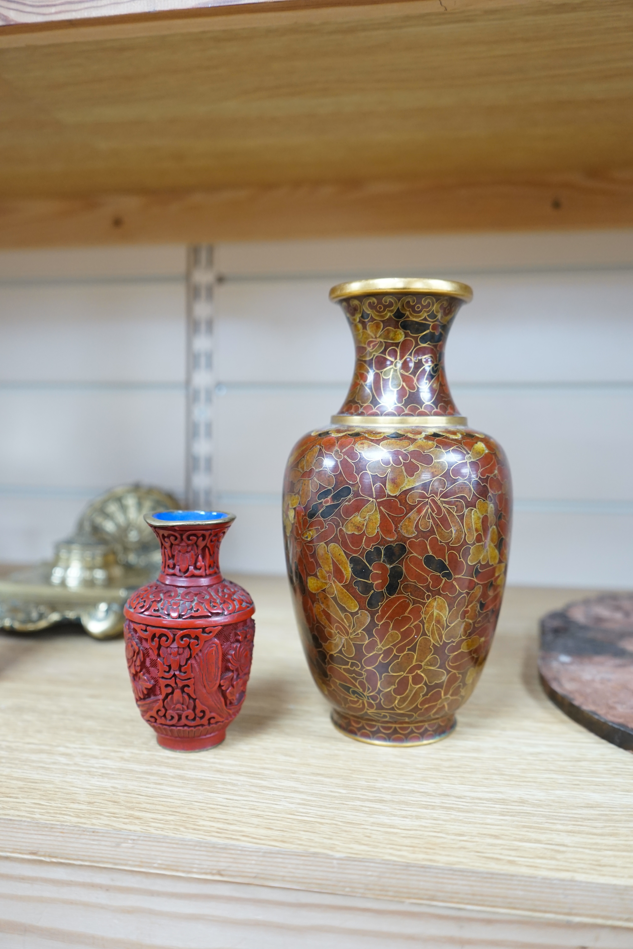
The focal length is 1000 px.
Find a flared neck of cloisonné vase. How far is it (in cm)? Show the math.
Pixel: (400, 348)
Opposite edges: (393, 417), (406, 282)
Size in pixels = √((406 − 393)² + (417 − 282)²) = 136 px
Actual size ≈ 6.9 cm
Distance = focal length × actual size / size in pixels = 1000 × 6.9 / 136 = 50.7 cm
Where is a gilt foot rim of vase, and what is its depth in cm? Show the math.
Pixel: (402, 737)
Opposite edges: (337, 731), (447, 737)
Size in pixels = √((447 − 337)² + (737 − 731)²) = 110 px
Actual size ≈ 5.6 cm
Distance = focal length × actual size / size in pixels = 1000 × 5.6 / 110 = 50.9 cm
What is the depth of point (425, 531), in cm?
47.2
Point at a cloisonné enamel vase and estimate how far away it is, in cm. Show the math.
Pixel: (398, 526)
Opposite edges: (394, 742), (401, 283)
Size in pixels = √((401 − 394)² + (742 − 283)²) = 459 px
Actual size ≈ 22.6 cm
Distance = focal length × actual size / size in pixels = 1000 × 22.6 / 459 = 49.2 cm
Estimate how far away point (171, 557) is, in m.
0.49
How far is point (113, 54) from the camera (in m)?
0.55
